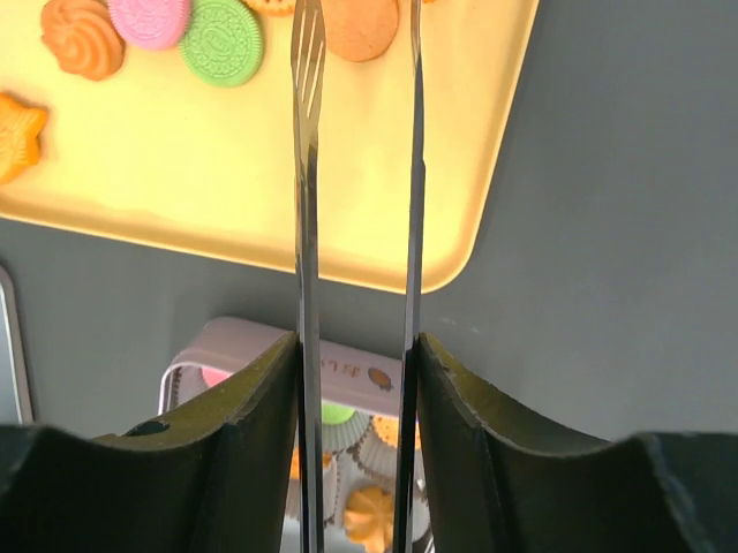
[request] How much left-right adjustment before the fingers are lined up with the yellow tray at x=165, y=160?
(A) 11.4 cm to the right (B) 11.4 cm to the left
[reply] (B) 11.4 cm to the left
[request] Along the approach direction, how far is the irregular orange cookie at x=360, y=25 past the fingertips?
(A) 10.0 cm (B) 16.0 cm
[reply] (B) 16.0 cm
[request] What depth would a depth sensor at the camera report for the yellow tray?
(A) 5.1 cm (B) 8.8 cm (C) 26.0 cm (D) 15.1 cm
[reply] (C) 26.0 cm
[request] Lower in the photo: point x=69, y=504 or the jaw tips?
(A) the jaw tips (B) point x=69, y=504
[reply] (B) point x=69, y=504
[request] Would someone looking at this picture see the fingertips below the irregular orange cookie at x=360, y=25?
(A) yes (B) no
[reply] (A) yes
